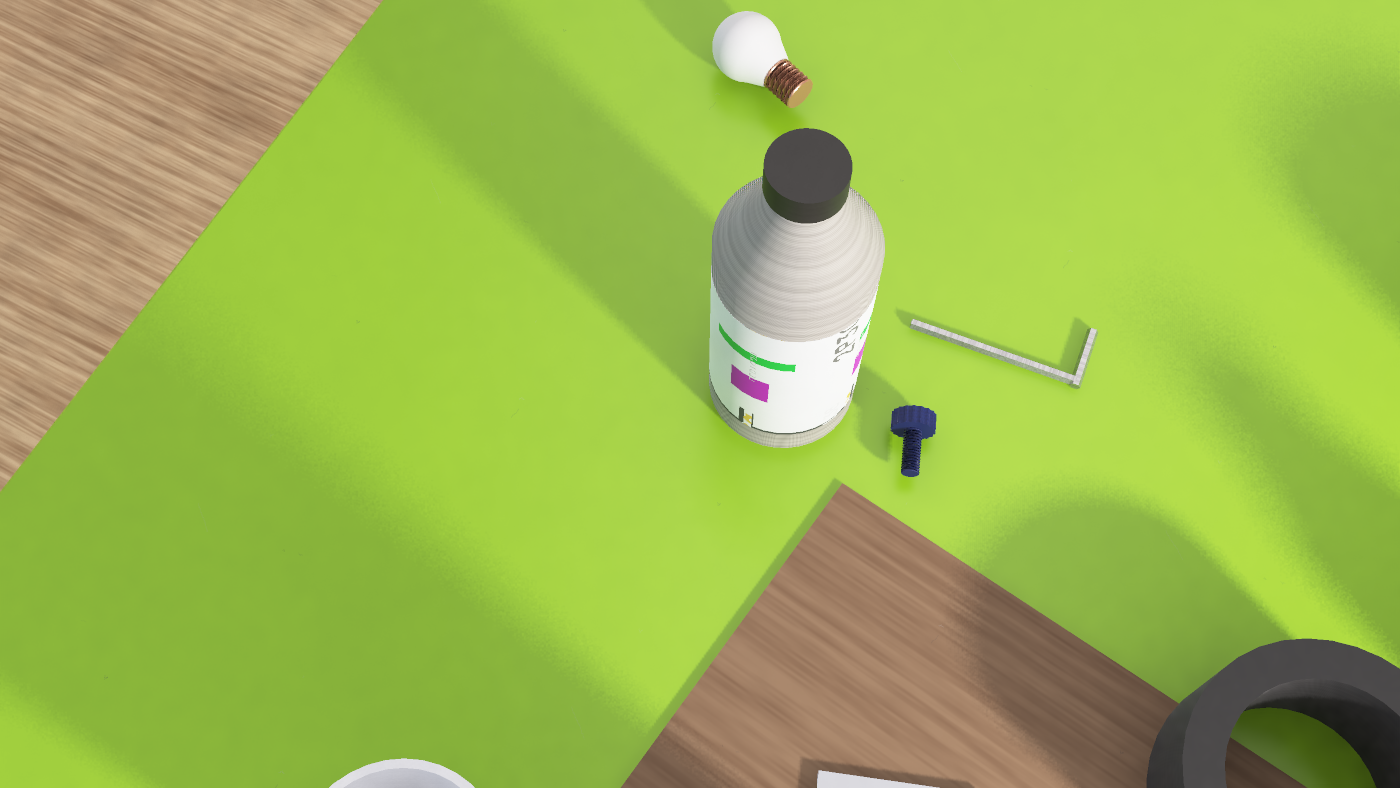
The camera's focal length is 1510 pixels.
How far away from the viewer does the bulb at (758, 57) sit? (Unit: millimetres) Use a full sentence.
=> Measured from the camera, the bulb at (758, 57) is 704mm away.
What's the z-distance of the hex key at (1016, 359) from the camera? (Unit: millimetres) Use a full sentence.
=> In camera coordinates, the hex key at (1016, 359) has a depth of 664mm.
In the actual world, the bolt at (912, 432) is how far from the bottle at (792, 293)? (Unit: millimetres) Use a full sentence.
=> The direct distance between the bolt at (912, 432) and the bottle at (792, 293) works out to 131mm.
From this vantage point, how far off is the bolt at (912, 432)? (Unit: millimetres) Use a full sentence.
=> The distance from the camera to the bolt at (912, 432) is 641mm.
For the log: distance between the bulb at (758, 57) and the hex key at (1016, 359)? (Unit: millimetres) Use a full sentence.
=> The distance from the bulb at (758, 57) to the hex key at (1016, 359) is 185mm.
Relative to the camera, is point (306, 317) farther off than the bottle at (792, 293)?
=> yep
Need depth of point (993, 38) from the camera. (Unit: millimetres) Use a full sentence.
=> Point (993, 38) sits 742mm from the camera.
